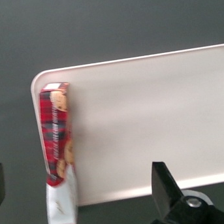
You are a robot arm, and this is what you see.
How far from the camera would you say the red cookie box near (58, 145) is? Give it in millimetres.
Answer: 371
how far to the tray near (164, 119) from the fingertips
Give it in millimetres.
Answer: 321
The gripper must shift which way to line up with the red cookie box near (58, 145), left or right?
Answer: left
